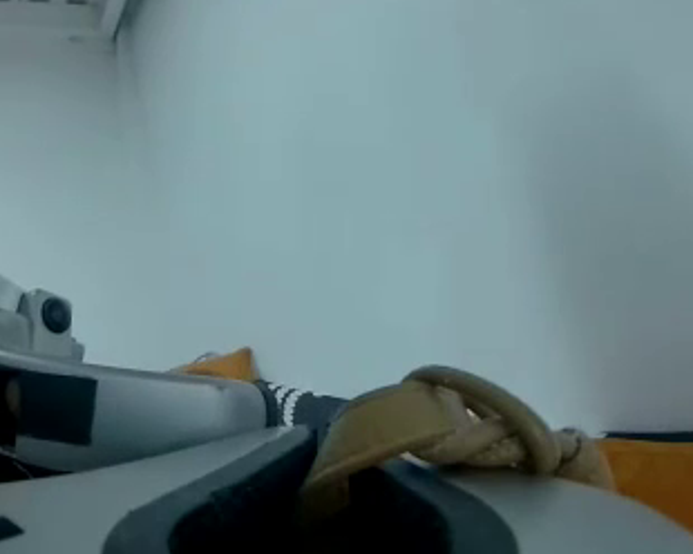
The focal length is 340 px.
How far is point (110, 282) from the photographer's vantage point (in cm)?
164.6

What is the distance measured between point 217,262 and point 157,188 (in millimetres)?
659

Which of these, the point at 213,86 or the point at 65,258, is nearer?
the point at 213,86

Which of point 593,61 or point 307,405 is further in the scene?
point 307,405

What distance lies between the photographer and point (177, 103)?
4.114 feet

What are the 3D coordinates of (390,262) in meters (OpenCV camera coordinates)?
(0.095, -0.031, 0.731)

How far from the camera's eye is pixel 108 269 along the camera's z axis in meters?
1.641

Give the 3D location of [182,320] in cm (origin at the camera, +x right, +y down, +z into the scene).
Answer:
(-77.9, 21.5, 149.8)

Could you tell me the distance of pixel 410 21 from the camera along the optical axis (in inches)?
22.53

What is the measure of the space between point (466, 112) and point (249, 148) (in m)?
0.682

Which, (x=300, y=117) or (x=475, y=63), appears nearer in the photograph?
(x=475, y=63)

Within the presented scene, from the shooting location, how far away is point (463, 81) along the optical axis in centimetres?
54.0

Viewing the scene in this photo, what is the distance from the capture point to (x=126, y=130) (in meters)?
1.696

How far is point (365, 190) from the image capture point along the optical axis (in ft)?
2.417

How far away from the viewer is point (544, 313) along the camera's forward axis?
532 millimetres

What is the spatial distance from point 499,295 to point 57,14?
9.135 feet

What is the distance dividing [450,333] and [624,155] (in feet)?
1.415
